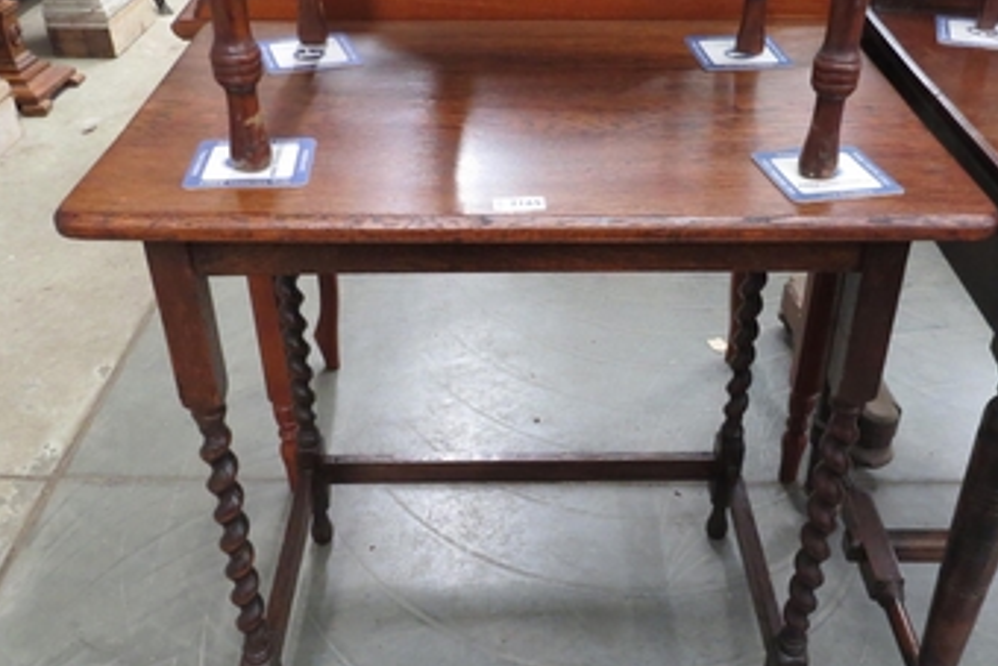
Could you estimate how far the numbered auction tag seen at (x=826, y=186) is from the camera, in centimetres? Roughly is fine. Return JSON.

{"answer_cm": 127}

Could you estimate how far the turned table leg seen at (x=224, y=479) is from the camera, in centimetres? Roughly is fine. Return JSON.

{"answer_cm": 146}

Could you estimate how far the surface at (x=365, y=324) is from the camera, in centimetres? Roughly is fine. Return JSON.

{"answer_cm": 249}

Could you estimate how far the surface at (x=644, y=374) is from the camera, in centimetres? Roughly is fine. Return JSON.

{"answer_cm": 235}

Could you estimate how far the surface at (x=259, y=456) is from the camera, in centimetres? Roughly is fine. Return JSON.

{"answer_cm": 215}

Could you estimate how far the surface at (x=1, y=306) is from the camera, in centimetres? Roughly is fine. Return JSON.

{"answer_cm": 251}

